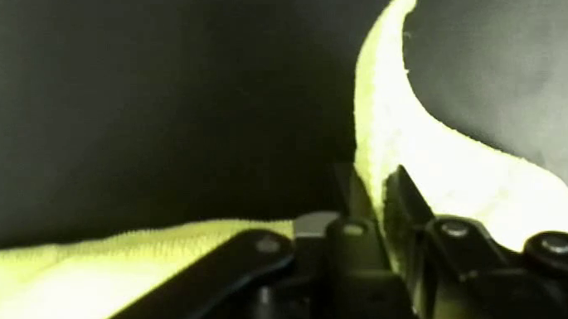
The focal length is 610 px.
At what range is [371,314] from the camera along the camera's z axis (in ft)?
0.313

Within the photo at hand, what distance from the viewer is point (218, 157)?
0.766 ft

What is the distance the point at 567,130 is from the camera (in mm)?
237

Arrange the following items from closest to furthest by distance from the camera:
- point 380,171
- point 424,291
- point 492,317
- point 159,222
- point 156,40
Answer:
point 492,317, point 424,291, point 380,171, point 156,40, point 159,222

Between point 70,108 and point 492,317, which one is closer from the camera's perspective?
point 492,317

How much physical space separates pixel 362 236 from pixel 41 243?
16.0 cm

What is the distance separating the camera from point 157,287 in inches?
4.24

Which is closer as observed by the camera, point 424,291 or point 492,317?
point 492,317

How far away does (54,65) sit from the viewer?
220 millimetres

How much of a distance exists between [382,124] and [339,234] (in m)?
0.048

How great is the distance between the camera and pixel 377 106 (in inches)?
6.56

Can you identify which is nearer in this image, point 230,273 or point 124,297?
point 230,273

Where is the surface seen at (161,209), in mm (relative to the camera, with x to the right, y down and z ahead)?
(-48, 19, 238)

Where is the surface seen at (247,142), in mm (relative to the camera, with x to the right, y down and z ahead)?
(-14, -6, 232)

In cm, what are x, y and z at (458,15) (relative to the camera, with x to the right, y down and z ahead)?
(6.4, -5.3, 22.3)

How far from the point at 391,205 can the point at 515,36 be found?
0.106m

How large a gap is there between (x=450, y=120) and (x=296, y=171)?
62 mm

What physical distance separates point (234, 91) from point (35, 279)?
0.104 metres

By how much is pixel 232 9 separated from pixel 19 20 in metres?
0.078

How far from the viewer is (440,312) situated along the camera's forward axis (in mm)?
127

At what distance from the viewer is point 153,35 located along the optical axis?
0.219 m

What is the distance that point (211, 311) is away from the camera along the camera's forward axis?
102 millimetres

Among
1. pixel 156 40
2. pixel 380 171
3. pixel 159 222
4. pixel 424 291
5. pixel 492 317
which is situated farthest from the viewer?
pixel 159 222
